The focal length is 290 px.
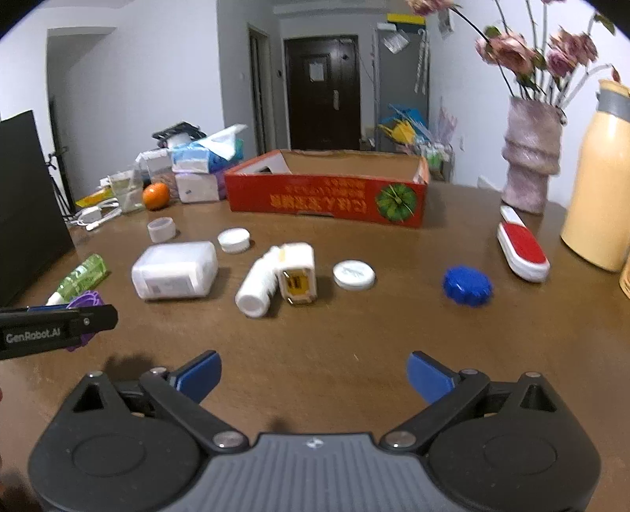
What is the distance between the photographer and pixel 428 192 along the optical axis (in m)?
0.556

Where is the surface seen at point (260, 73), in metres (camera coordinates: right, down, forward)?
(-0.759, -2.902, 3.227)

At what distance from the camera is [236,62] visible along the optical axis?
7.919 ft

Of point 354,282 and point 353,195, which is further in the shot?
point 353,195

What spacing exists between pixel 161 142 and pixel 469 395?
740 mm

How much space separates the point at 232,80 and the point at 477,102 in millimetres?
2428

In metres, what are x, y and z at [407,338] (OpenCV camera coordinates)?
(0.077, 0.045, 0.235)

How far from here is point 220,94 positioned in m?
2.266

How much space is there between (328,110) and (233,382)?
4856mm

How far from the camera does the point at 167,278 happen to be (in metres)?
0.273

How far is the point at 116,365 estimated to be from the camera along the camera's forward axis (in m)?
0.214

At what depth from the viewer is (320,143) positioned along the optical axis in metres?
4.451

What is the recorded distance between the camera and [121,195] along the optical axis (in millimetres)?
546

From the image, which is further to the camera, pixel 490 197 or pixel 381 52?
pixel 381 52

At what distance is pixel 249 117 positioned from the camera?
9.908 feet

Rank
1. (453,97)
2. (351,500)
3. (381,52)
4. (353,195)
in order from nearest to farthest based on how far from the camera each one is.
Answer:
1. (351,500)
2. (353,195)
3. (453,97)
4. (381,52)

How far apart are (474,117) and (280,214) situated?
60.79 inches
